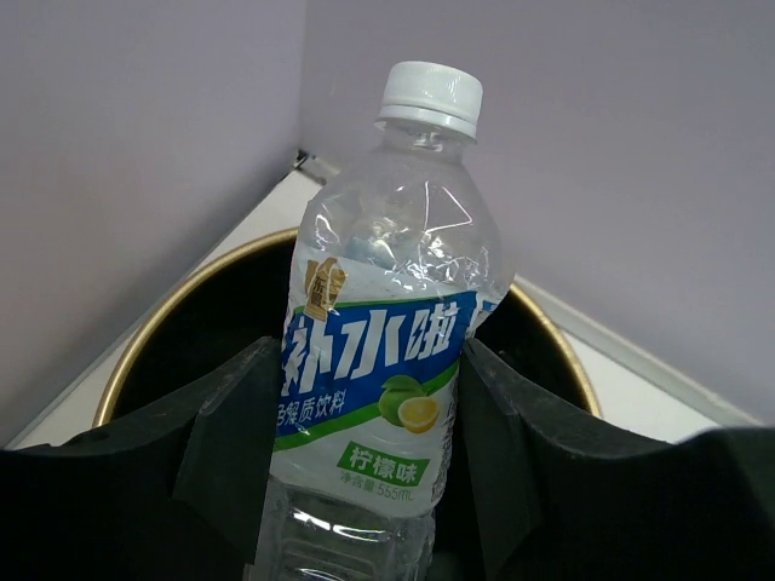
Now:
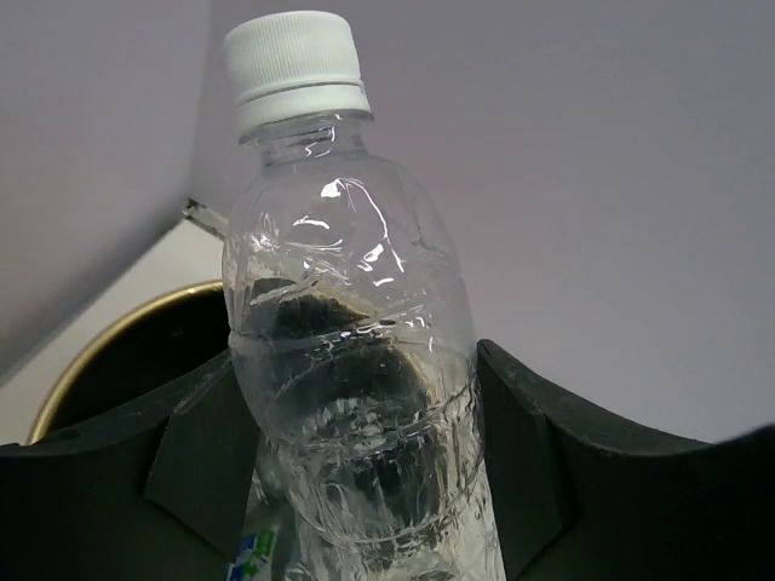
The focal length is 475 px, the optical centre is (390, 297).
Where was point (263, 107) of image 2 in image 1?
moved
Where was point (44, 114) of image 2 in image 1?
[139, 48]
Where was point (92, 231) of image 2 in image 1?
[201, 182]
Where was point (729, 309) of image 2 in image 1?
out of view
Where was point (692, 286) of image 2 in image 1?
out of view
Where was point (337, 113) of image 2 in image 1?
moved
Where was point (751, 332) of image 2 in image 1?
out of view
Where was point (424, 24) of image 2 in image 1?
out of view
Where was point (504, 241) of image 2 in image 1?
[664, 178]
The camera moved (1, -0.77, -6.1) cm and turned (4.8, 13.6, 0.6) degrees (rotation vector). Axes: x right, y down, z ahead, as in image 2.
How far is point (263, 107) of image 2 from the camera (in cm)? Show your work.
Match in image 1: it moved, so can't triangulate
Estimated depth ~ 12.4 cm
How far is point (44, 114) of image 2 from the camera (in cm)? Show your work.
Match in image 1: (139, 48)
Lens distortion: small
With the camera's turn undone = (139, 48) rotated by (-4.8, -13.6, -0.6) degrees = (-16, 62)
Shift in x = -16 - 44 = -60 px
Pixels from centre = -16 - 390 = -406 px
Depth = (focal length * move right - pixels from centre * move ahead) / shift = (475 * 1 - (-406) * (-6.1)) / (-60) = (475 - 2476.6) / (-60) = -2001.6 / (-60) = 33.4 cm
